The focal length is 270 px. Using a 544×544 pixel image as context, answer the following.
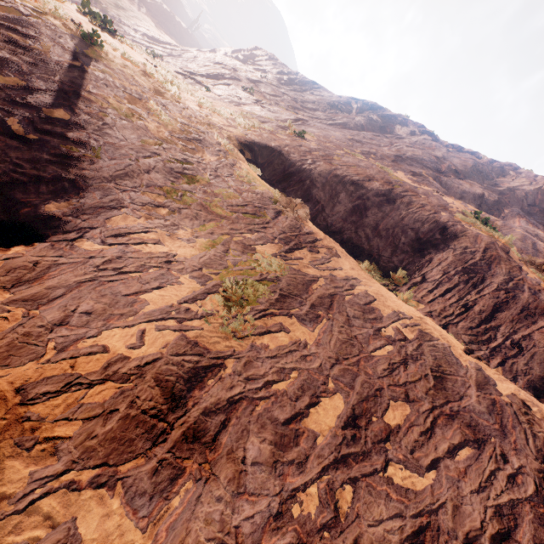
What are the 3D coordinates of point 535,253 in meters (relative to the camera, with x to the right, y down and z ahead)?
(13.41, -0.93, 13.87)

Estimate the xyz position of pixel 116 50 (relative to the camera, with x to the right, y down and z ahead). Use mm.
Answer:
(-5183, -7358, 9039)

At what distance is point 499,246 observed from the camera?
1024 centimetres

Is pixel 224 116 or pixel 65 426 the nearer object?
pixel 65 426

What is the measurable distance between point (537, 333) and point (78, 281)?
435 inches

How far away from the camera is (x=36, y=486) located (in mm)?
2402

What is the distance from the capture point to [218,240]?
21.5 feet

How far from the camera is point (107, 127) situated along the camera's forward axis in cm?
679

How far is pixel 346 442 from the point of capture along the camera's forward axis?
141 inches

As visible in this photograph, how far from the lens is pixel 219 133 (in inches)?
405

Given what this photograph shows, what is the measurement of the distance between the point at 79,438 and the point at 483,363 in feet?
22.0

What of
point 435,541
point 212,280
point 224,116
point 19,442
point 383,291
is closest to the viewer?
point 19,442

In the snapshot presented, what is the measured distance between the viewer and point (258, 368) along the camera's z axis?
4035 mm

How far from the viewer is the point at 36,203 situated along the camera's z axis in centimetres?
512

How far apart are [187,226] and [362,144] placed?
59.9 feet

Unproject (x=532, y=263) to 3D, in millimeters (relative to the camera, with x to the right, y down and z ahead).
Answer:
(10057, -345, 10500)

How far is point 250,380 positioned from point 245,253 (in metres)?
3.28

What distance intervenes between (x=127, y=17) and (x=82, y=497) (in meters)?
63.8

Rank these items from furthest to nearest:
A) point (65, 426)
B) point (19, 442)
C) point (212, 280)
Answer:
point (212, 280)
point (65, 426)
point (19, 442)

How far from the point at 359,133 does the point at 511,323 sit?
20989 mm

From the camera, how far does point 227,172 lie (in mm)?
8836

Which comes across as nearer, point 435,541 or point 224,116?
point 435,541

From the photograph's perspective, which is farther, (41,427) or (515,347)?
(515,347)
